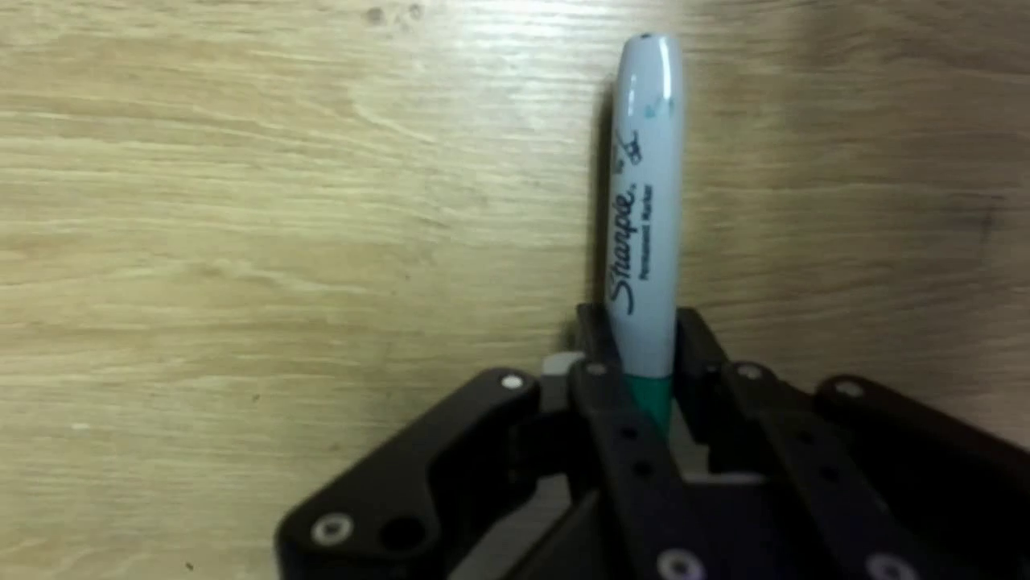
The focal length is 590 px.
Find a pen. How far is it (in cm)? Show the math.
Pixel: (644, 229)
Edges: (637, 376), (652, 34)
Apparent span = sqrt((652 - 637)**2 + (376 - 34)**2) = 342 px
Physical span ~ 8.6 cm
Depth = focal length * physical span / apparent span = 590 * 8.6 / 342 = 14.8 cm
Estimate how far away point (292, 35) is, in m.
0.166
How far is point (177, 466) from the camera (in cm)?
19.1
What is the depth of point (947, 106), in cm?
17.8
